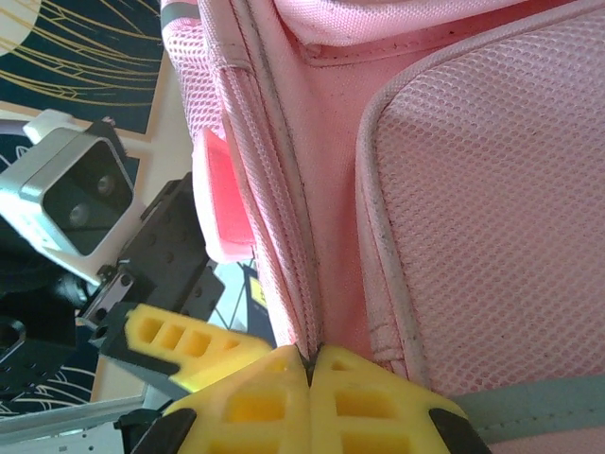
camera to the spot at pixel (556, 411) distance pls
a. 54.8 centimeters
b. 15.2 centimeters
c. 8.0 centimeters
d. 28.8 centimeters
c
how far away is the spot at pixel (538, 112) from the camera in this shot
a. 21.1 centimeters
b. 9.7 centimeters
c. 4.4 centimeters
b
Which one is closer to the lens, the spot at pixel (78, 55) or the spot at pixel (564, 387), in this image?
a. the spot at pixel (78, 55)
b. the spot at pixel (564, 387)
b
